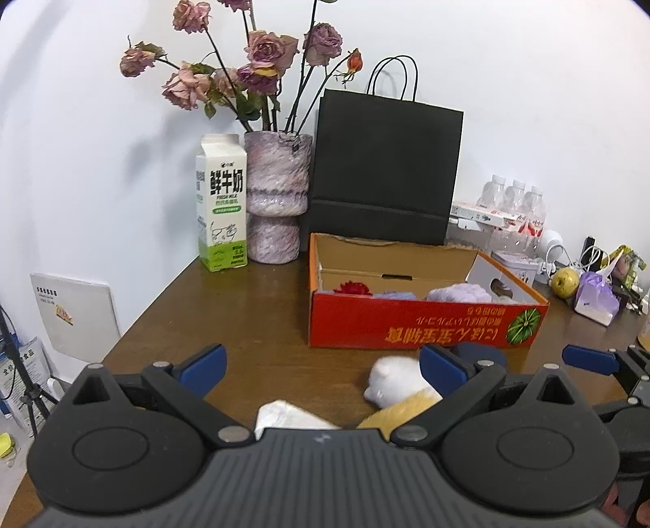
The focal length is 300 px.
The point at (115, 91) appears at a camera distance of 51.1 centimeters.
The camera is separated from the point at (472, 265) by 54.7 centimeters.
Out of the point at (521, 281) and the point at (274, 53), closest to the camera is the point at (274, 53).
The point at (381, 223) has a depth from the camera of 52.8 centimeters.
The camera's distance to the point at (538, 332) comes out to 39.6 centimeters.
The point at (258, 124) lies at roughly 48.8 centimeters from the camera.
